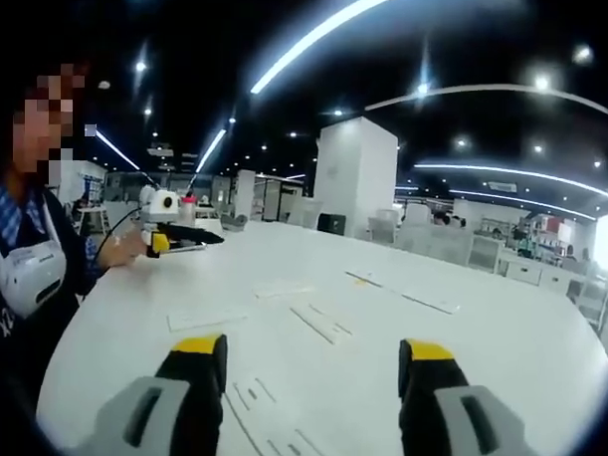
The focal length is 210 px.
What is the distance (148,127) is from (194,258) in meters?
4.951

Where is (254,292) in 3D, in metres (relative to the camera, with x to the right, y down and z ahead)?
(-0.084, 0.106, 0.332)

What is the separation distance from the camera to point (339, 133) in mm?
3305

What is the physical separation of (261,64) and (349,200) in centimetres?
236.2

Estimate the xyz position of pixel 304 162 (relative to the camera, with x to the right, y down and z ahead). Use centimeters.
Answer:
(-0.5, -155.8, 483.6)

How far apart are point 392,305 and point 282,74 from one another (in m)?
3.015

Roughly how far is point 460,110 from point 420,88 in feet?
2.726

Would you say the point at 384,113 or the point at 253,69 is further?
the point at 384,113

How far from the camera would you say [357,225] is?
3084mm

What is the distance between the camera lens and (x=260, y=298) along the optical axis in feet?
1.023

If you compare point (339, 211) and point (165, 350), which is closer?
point (165, 350)

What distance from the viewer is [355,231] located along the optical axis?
3070mm

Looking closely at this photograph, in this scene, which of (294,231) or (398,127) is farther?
(398,127)

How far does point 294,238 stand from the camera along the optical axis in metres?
0.941

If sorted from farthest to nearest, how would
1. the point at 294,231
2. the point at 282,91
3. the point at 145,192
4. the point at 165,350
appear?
the point at 282,91, the point at 294,231, the point at 145,192, the point at 165,350

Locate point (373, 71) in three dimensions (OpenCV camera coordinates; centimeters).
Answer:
(83.8, -197.4, 196.3)

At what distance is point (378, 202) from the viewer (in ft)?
10.678

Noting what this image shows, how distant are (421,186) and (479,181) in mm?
1584

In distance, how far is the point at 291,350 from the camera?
19.0cm

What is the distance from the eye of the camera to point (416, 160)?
13.399 feet

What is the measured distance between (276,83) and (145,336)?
3222mm

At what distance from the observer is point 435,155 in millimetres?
3647

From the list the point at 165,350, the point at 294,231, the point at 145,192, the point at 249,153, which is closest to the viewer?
the point at 165,350
